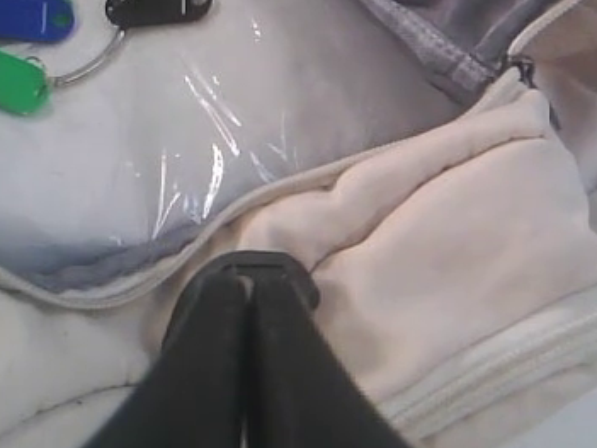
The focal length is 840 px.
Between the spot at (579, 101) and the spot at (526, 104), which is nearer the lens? spot at (526, 104)
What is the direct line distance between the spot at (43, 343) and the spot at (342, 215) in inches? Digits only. 3.5
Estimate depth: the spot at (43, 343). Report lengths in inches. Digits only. 9.1
